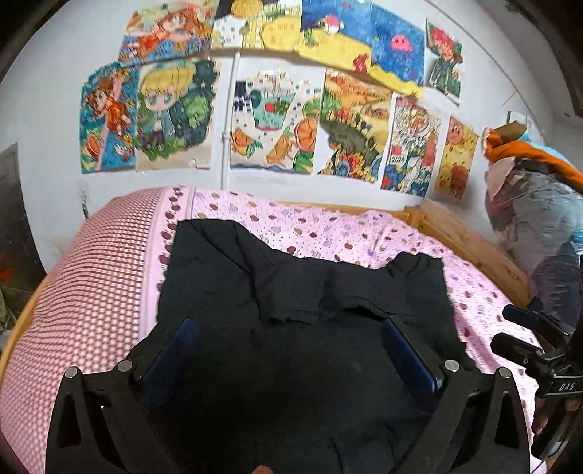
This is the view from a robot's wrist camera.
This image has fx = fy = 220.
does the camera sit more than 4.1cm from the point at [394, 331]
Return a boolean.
true

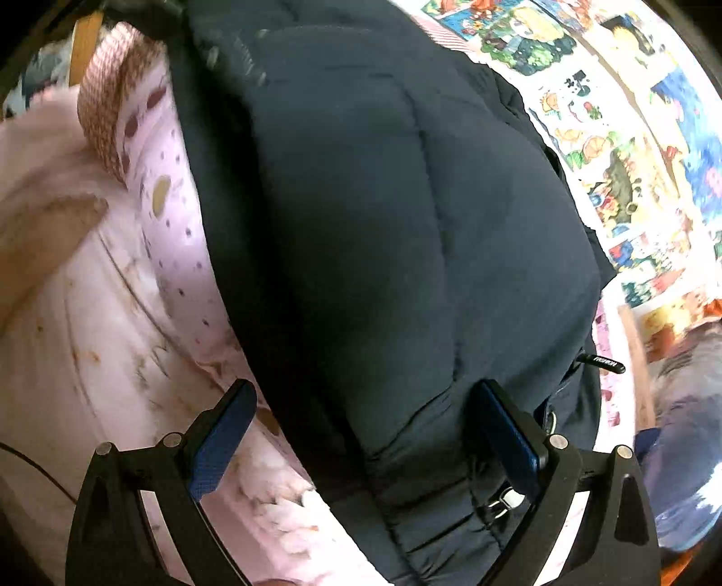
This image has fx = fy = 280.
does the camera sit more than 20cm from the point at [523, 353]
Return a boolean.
false

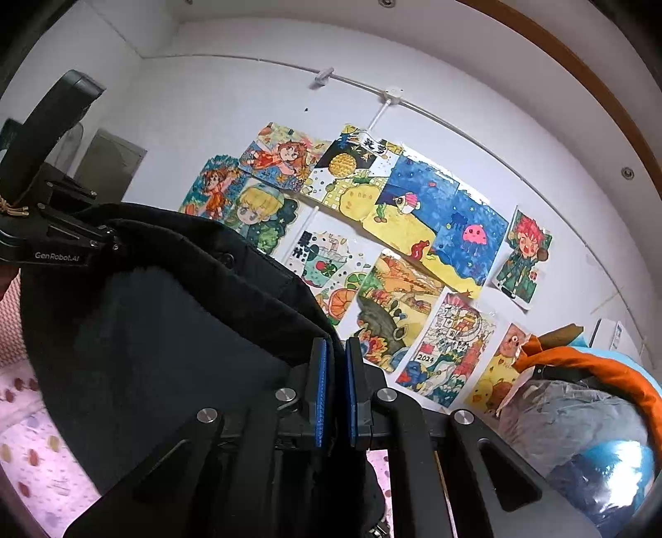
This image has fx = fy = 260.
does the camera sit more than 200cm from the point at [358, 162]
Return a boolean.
false

